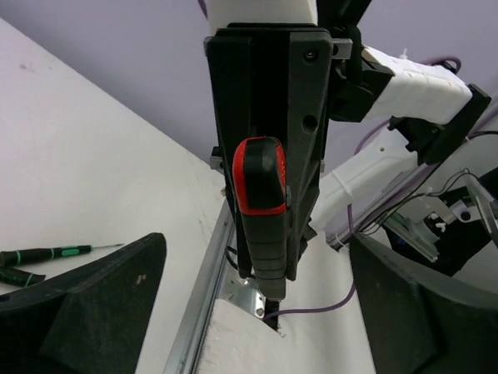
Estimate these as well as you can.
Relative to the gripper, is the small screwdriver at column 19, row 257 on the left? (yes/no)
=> yes
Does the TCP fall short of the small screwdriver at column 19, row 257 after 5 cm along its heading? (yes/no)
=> yes
